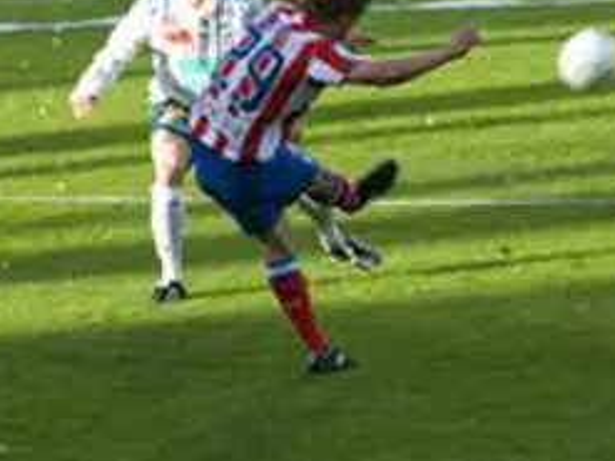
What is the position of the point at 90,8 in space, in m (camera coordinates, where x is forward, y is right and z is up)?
(25.85, -1.59, 1.63)

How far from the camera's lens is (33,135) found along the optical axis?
1971cm

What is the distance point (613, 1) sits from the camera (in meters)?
24.4

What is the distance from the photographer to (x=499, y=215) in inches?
641

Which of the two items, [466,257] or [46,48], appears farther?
[46,48]

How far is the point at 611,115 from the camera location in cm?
1918

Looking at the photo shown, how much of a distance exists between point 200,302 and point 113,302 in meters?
0.38

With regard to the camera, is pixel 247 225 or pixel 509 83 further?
pixel 509 83

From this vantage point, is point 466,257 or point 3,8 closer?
point 466,257

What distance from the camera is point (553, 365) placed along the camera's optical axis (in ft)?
42.6

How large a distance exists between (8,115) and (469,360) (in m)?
7.85

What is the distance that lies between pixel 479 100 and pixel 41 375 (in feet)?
23.8

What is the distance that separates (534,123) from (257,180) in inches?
242

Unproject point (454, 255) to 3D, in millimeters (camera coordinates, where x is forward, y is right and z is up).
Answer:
(15380, 642, -109)

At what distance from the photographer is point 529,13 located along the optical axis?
79.0 ft

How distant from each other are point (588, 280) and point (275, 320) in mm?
1378

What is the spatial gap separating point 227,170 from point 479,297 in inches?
63.3

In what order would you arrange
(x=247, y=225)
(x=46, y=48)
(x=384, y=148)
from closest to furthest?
(x=247, y=225) → (x=384, y=148) → (x=46, y=48)

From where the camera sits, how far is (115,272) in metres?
15.4

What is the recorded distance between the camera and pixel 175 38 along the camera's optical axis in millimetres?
14582

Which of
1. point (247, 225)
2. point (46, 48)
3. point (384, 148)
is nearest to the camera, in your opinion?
point (247, 225)

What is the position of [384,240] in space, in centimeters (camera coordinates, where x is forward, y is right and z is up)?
(1588, 35, -4)

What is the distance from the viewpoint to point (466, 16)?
24.1 metres
